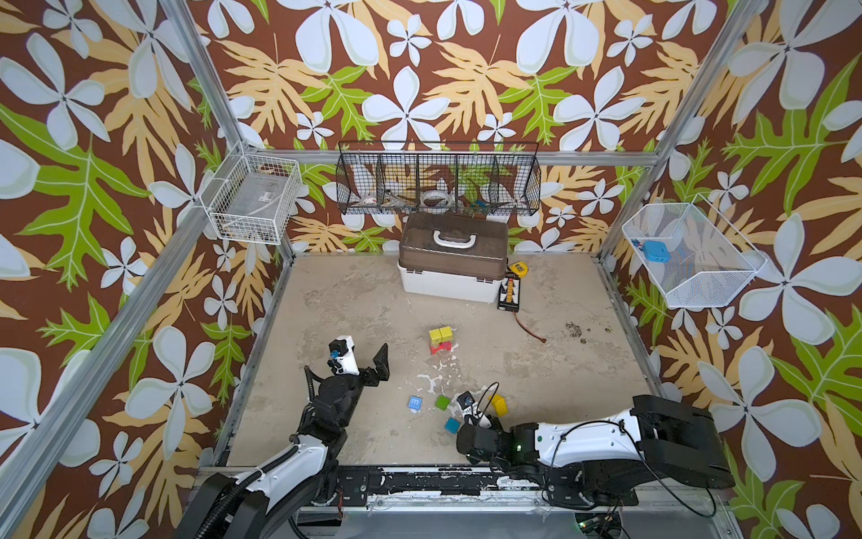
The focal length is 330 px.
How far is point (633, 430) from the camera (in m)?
0.46
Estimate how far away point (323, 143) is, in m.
0.94
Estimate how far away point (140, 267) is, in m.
0.62
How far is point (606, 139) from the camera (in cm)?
92.7
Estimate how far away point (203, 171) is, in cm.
79.8
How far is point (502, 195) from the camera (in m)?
1.02
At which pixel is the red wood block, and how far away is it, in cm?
(442, 345), 94.9 cm
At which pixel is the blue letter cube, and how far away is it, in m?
(415, 401), 0.869 m
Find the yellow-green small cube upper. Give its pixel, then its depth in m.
(446, 333), 0.919 m
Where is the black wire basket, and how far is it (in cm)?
(380, 177), 98.3 cm
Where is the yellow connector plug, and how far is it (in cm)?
(519, 268), 116.0 cm
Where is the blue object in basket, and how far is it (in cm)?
(656, 251), 86.9 cm
